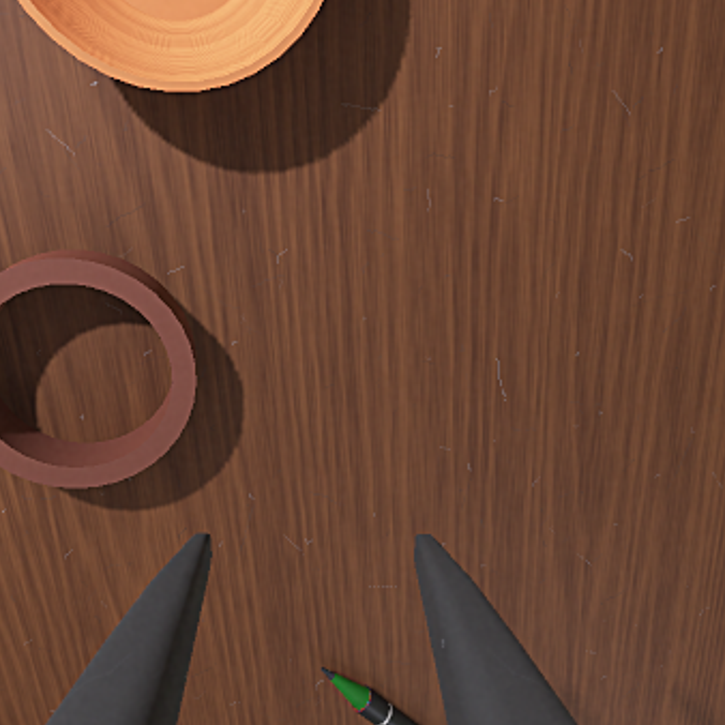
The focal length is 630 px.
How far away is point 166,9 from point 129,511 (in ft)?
0.69

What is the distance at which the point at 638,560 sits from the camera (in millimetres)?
369

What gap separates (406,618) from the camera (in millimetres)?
344

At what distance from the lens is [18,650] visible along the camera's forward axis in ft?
0.97

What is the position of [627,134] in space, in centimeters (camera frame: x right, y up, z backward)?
(11.6, 10.1, -29.0)

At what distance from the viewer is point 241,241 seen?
263 mm

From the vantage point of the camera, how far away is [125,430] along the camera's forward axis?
0.28 meters

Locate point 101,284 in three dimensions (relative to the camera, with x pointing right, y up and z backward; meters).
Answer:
(-0.098, 0.030, -0.231)

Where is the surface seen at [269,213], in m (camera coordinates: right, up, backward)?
(-0.039, 0.062, -0.262)

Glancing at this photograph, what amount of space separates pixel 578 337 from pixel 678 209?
2.89 inches

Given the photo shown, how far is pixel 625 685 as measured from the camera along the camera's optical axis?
15.68 inches

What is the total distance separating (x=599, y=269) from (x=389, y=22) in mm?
145

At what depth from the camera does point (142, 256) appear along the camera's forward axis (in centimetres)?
25.5

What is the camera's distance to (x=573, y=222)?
297 mm

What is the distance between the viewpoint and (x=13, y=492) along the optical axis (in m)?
0.27
